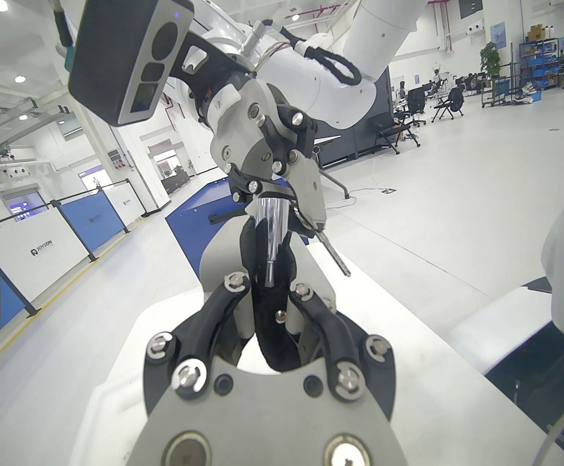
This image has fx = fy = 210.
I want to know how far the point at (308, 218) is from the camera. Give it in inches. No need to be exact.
Somewhere near 5 in.
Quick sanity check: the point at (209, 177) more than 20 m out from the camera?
No
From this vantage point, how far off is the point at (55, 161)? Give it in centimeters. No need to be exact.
Its depth is about 475 cm.
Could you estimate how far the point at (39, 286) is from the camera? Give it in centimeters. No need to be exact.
Its depth is about 263 cm.
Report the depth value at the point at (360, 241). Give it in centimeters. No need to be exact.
The camera is 170 cm from the point at (360, 241).
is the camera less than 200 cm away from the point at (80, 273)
No
